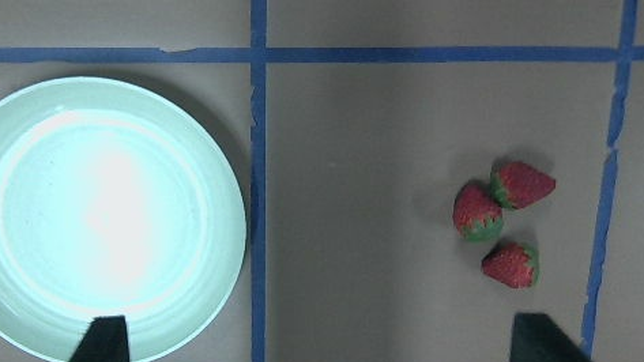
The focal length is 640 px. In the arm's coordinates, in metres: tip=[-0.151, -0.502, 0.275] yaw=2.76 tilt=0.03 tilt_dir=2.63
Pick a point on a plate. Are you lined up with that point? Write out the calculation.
Plate: at (90, 202)
Where the gripper would land: (285, 155)
Error right in the image ≈ -0.130 m
Error up in the image ≈ -0.027 m
Image right, in the arm's axes = (cos(yaw), sin(yaw)) = (cos(2.76), sin(2.76)) = (-0.928, 0.372)
Image up, in the arm's axes = (-sin(yaw), cos(yaw)) = (-0.372, -0.928)
Move = error right * image right + error up * image up = -0.130 * (-0.928, 0.372) + (-0.027) * (-0.372, -0.928) = (0.131, -0.023) m
Goal = tip + move = (-0.151, -0.502) + (0.131, -0.023) = (-0.020, -0.525) m
Distance to move = sqrt(0.131^2 + (-0.023)^2) = 0.133 m
Lined up (within 0.02 m)? 0.133 >= 0.02, so no
